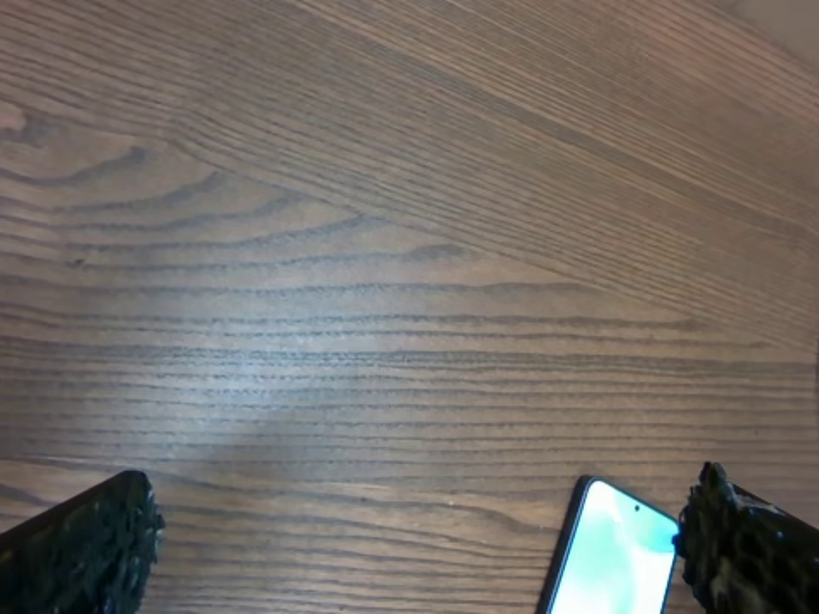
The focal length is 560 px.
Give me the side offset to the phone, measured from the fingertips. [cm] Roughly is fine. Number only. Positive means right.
9

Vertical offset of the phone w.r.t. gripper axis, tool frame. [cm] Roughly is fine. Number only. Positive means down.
18

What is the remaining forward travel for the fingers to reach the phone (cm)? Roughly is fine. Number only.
12

